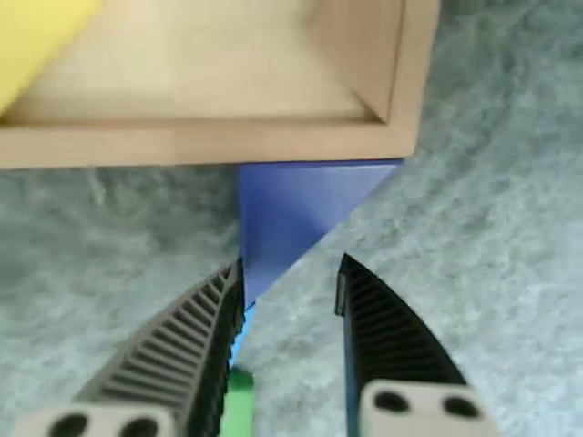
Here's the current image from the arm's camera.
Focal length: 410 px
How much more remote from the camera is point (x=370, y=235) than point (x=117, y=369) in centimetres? Roughly 5.3cm
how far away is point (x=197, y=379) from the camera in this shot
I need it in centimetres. Roughly 8.1cm
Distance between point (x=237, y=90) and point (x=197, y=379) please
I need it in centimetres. Roughly 7.1cm
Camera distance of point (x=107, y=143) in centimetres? Roughly 11.3cm
